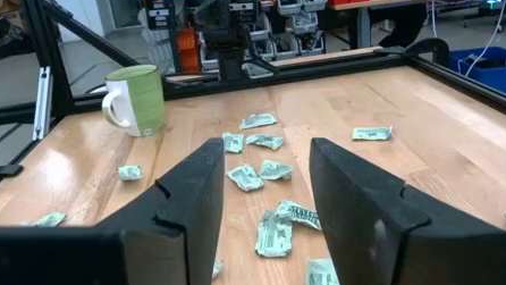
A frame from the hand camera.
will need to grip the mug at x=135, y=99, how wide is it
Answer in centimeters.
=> 9.8
